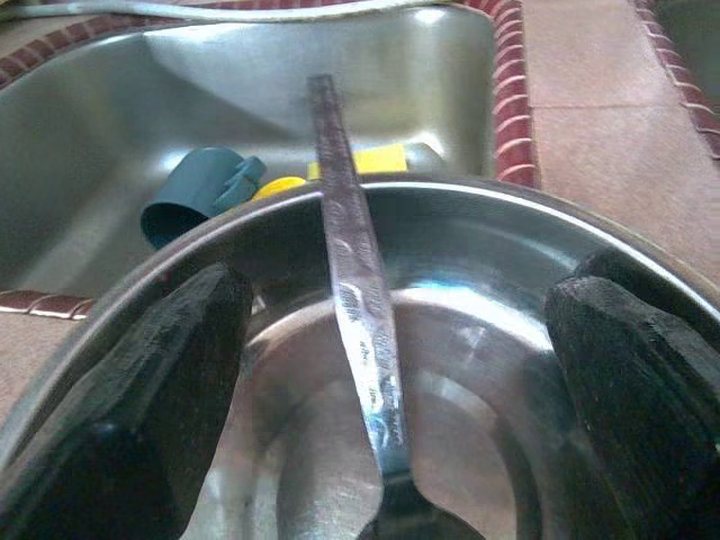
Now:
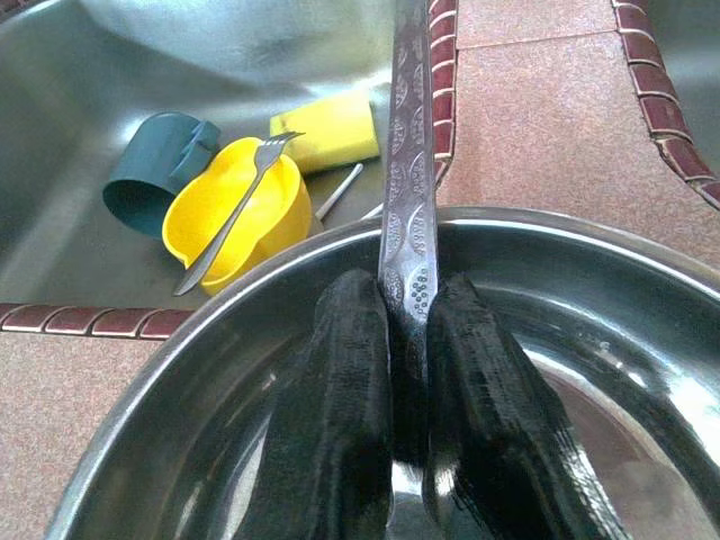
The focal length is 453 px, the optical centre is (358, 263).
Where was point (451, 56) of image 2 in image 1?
[525, 112]
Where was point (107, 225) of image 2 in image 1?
[134, 249]
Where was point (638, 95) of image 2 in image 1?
[713, 158]
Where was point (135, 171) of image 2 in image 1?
[178, 196]
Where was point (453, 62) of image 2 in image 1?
[528, 117]
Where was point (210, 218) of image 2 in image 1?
hidden
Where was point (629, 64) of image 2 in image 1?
[699, 132]
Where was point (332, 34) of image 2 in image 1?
[380, 93]
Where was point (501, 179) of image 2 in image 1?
hidden
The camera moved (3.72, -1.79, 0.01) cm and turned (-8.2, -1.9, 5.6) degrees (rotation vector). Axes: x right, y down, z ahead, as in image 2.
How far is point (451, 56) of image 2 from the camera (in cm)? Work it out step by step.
Same point in image 1: (525, 112)
Lens distortion: small
With the camera's turn undone = (525, 112) rotated by (8.2, 1.9, -5.6) degrees = (534, 15)
Shift in x = 534 − 451 = 83 px
Pixels from centre = 534 − 358 = 176 px
Depth = (focal length × move right − pixels from centre × move ahead) / shift = (453 × 3.72 − 176 × 0.01) / 83 = (1685.16 − 1.76) / 83 = 1683.4 / 83 = 20.3 cm
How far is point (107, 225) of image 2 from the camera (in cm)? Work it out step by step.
Same point in image 1: (134, 249)
Lens distortion: small
With the camera's turn undone = (134, 249) rotated by (8.2, 1.9, -5.6) degrees = (147, 205)
Shift in x = 147 − 107 = 40 px
Pixels from centre = 147 − 358 = -211 px
Depth = (focal length × move right − pixels from centre × move ahead) / shift = (453 × 3.72 − (-211) × 0.01) / 40 = (1685.16 − (-2.11)) / 40 = 1687.27 / 40 = 42.2 cm
